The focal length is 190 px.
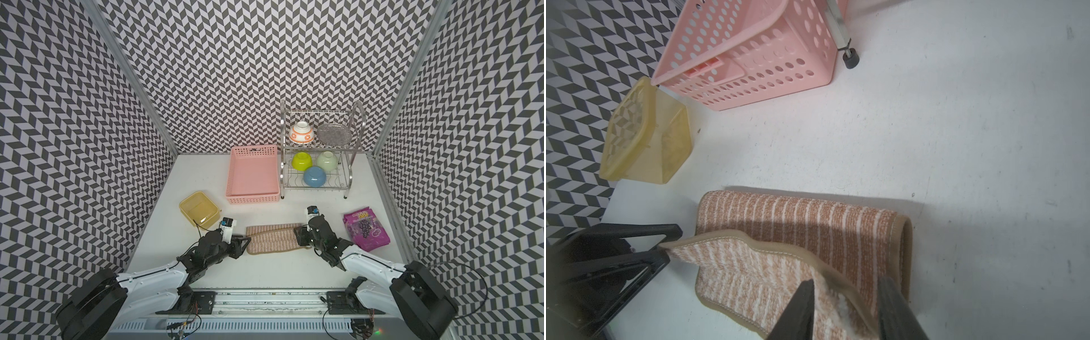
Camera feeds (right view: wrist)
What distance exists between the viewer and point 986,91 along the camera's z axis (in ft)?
0.443

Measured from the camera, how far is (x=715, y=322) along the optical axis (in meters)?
0.187

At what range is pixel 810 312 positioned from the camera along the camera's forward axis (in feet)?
0.262

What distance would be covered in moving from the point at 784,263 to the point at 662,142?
317 millimetres

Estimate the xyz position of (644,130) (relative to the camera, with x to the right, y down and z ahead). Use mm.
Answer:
(-266, -60, 281)

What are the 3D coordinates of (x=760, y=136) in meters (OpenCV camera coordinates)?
(-0.078, -0.043, 0.234)

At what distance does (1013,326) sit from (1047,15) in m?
0.188

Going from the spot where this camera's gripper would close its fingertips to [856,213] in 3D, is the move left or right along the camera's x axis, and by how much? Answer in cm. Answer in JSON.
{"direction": "right", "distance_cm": 2.2}

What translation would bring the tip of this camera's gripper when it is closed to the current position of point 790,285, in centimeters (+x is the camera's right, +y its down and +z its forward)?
(-2.4, 2.2, 3.8)

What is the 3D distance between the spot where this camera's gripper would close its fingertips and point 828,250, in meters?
0.041

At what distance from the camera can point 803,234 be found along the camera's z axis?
150mm

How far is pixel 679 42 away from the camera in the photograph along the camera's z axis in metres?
0.291

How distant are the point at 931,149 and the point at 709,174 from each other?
26.4 cm

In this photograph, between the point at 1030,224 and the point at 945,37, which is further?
the point at 945,37

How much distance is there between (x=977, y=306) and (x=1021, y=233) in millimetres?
45

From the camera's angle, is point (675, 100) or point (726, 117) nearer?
point (726, 117)

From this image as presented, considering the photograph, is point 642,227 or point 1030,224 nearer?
point 1030,224

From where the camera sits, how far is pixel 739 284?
0.170 meters

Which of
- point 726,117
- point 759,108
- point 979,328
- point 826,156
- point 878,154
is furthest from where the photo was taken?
point 726,117

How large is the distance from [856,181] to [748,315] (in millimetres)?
136

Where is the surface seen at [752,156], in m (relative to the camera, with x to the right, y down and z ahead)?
(-0.085, -0.020, 0.229)

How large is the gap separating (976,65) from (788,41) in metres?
0.148

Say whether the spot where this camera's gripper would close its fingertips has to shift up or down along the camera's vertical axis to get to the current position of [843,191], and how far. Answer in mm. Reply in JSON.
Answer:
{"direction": "up", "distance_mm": 37}

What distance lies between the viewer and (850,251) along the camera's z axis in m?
0.128

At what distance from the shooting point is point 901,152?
149 mm

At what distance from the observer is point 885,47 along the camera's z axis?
18.5 cm

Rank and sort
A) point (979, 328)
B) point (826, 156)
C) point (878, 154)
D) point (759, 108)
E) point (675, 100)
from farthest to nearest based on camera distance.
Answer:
point (675, 100)
point (759, 108)
point (826, 156)
point (878, 154)
point (979, 328)
